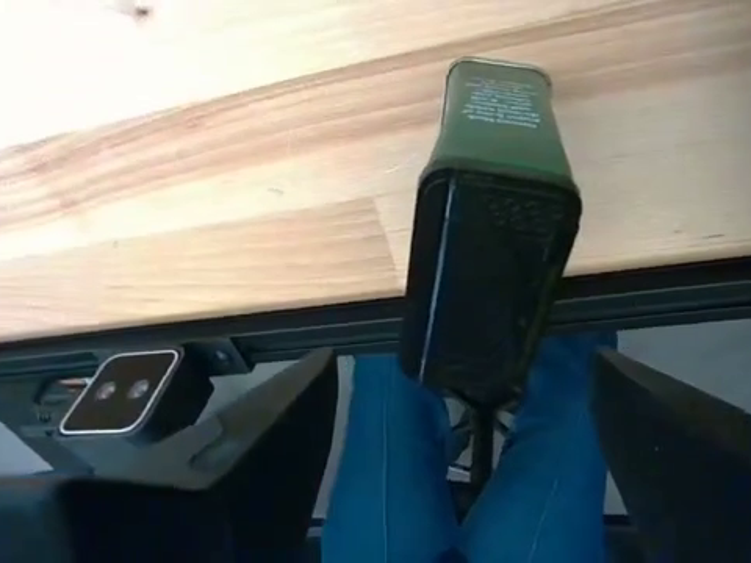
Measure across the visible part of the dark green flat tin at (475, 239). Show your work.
True size ≈ 3.1 cm
Edges: (413, 223), (566, 263)
Apparent size = √((566 − 413)² + (263 − 223)²) = 158 px
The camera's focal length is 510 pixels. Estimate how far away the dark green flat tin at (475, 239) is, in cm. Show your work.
Distance = focal length × true size / apparent size = 510 × 3.1 / 158 = 10.0 cm
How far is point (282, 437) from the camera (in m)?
0.07
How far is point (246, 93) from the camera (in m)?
0.17
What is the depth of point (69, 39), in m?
0.17
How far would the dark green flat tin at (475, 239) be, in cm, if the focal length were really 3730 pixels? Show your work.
Distance = focal length × true size / apparent size = 3730 × 3.1 / 158 = 73.2 cm
